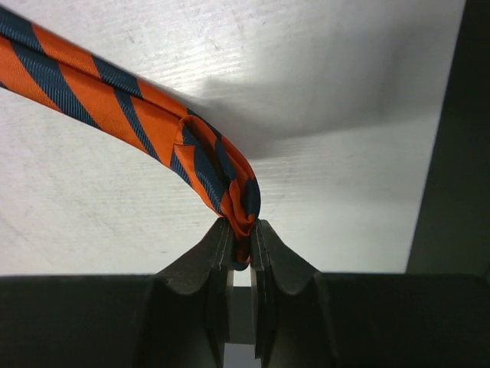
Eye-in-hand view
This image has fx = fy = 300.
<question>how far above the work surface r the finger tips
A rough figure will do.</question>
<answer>2 inches</answer>
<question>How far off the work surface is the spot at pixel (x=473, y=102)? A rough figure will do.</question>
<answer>1 inch</answer>
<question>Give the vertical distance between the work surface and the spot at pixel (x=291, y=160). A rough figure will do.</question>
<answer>0 inches</answer>
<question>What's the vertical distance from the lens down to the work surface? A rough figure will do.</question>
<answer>6 inches</answer>
